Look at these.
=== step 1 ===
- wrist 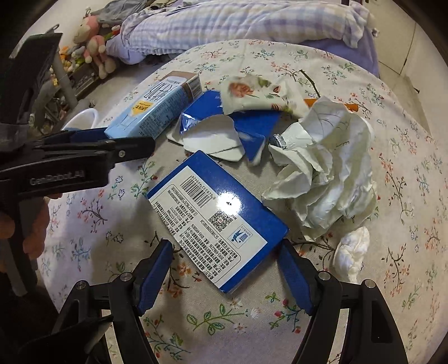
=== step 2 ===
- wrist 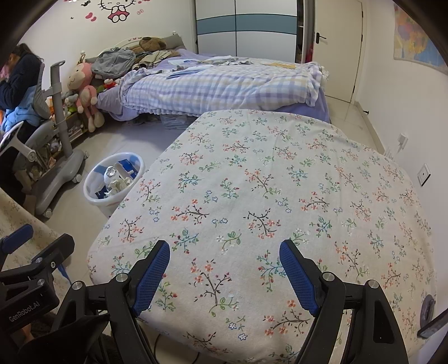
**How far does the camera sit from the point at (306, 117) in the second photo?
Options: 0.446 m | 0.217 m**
0.446 m

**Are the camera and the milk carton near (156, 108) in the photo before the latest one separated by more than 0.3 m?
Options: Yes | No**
No

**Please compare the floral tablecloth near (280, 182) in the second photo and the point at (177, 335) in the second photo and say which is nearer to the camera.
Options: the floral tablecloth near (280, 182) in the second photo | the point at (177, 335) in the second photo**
the point at (177, 335) in the second photo

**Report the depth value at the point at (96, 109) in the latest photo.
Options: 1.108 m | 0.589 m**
1.108 m

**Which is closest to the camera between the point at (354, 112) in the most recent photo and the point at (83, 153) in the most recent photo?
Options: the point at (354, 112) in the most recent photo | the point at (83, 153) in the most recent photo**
the point at (83, 153) in the most recent photo

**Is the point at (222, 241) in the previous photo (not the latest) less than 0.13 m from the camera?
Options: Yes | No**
Yes

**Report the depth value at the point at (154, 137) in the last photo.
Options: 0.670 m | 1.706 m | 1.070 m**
1.070 m

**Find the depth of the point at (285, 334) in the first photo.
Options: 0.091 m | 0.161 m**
0.091 m

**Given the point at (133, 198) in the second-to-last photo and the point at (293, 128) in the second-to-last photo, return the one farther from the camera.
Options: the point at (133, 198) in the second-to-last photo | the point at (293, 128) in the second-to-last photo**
the point at (133, 198) in the second-to-last photo

